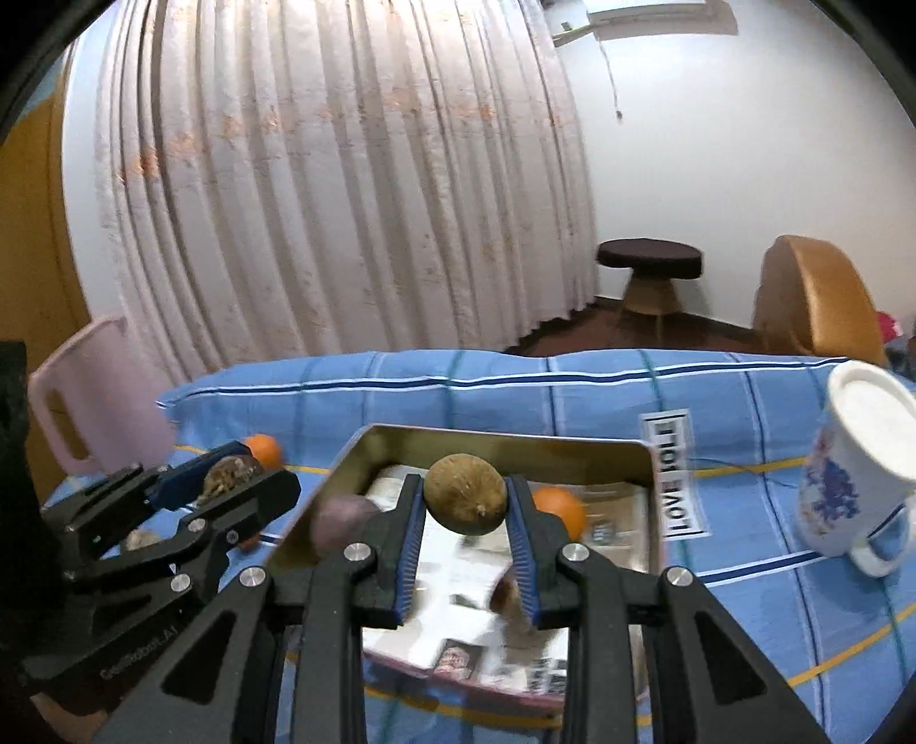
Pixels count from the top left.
With view-space z negative in front of the camera, would the small round brown fruit located at (462,489) or the smaller oval orange fruit located at (551,499) have a z of greater magnitude? Answer the small round brown fruit located at (462,489) or the smaller oval orange fruit located at (551,499). Answer in JSON.
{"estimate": "the smaller oval orange fruit"}

A rope from the camera is just long enough to reach the small round brown fruit located at (462,489). Would it reach the smaller oval orange fruit located at (551,499) too? Answer in JSON.
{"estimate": "no"}

